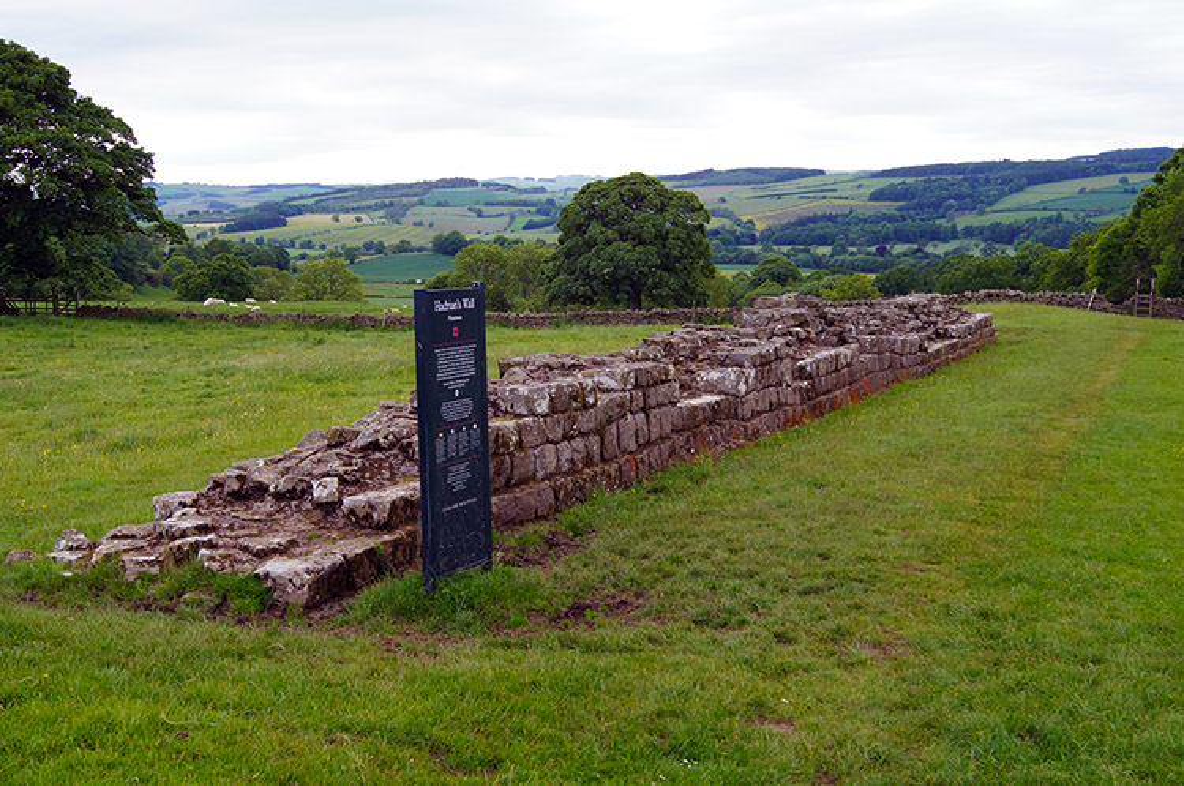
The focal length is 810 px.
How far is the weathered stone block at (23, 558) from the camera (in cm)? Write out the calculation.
Endpoints: (2, 564), (39, 555)
Physical size ≈ 36.6 cm
Size in pixels = sqrt((39 - 2)^2 + (564 - 555)^2) = 38 px
Depth = focal length * physical size / size in pixels = 810 * 36.6 / 38 = 780.2 cm
